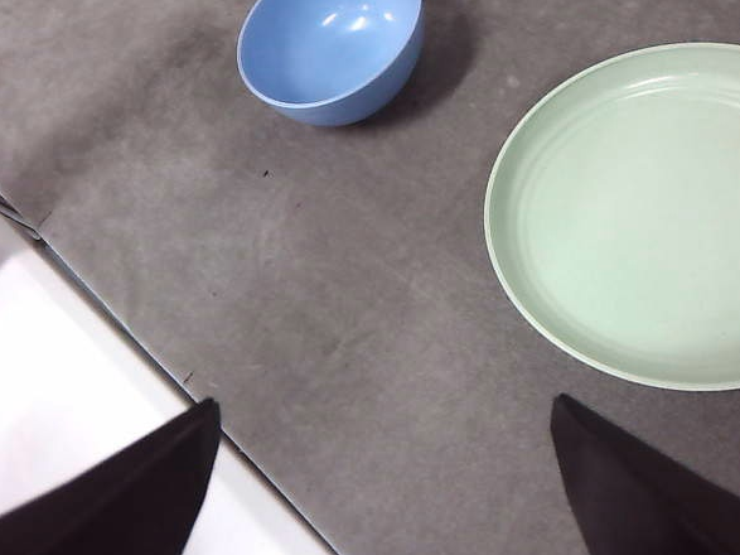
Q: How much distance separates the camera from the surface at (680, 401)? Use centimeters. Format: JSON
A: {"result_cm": 28.2}
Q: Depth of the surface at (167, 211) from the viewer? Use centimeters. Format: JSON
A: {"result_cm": 45.1}
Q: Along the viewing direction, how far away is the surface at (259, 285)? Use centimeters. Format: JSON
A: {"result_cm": 39.6}
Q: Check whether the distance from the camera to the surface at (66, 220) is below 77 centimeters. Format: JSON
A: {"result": true}
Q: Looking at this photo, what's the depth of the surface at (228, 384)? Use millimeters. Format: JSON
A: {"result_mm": 375}
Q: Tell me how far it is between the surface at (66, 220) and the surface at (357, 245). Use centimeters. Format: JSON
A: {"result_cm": 26.9}
